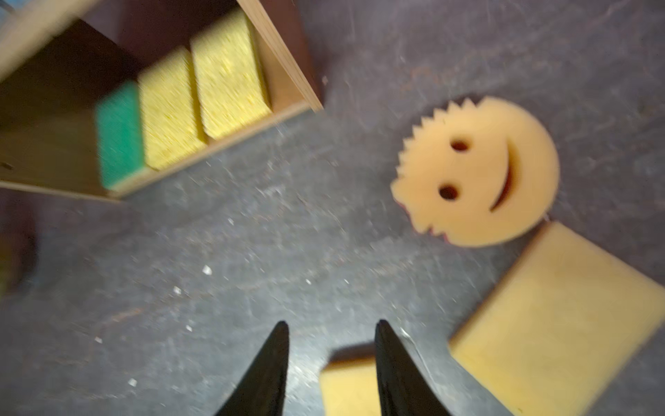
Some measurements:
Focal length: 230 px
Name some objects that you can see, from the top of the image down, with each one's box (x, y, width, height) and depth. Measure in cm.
1. yellow rectangular sponge: [192, 8, 79, 131]; 24.8 cm
2. yellow rectangular sponge: [138, 47, 69, 123]; 26.9 cm
3. green sponge: [95, 81, 49, 108]; 28.6 cm
4. yellow smiley face sponge: [391, 97, 168, 150]; 16.0 cm
5. yellow rectangular sponge: [449, 223, 216, 193]; 15.1 cm
6. yellow rectangular sponge: [319, 358, 62, 58]; 18.9 cm

